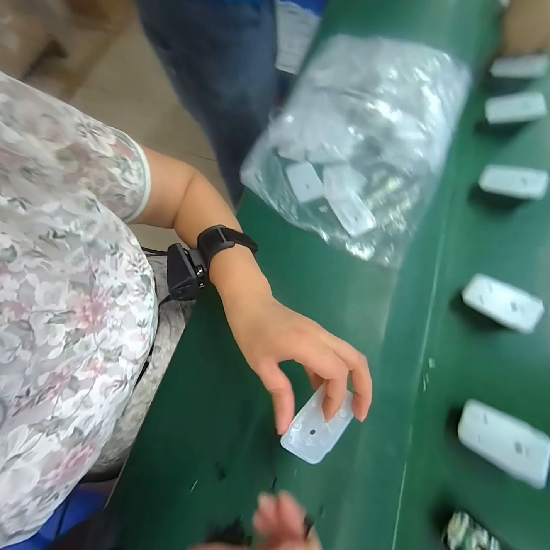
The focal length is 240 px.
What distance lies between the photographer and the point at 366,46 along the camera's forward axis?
37.2 centimetres

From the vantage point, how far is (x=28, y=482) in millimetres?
164

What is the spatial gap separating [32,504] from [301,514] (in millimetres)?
186

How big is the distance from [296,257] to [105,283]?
0.810ft

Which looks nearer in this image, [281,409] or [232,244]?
[281,409]

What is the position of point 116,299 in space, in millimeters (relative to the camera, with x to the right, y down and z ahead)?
(-136, 21, 207)

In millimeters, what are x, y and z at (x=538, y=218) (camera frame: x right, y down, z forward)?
(1634, -349, 1504)

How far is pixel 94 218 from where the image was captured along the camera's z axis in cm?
17.2

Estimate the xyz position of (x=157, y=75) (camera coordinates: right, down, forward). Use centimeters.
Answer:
(-71.7, -121.7, 147.7)

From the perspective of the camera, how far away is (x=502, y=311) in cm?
27.6

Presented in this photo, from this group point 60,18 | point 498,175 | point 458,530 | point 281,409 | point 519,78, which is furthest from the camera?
point 60,18

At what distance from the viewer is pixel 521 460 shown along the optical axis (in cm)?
22.9

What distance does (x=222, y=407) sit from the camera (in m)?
0.33

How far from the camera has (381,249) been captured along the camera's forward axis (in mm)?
331

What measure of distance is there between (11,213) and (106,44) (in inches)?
75.92

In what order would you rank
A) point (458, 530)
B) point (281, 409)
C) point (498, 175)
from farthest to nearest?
point (498, 175)
point (458, 530)
point (281, 409)

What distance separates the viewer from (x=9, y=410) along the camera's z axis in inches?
5.90

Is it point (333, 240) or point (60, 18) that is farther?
point (60, 18)

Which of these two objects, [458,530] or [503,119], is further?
[503,119]

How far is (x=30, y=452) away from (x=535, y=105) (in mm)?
678

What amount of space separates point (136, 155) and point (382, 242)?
30.4 centimetres

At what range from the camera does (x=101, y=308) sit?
0.20 m

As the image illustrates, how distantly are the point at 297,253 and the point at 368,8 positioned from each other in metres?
0.91
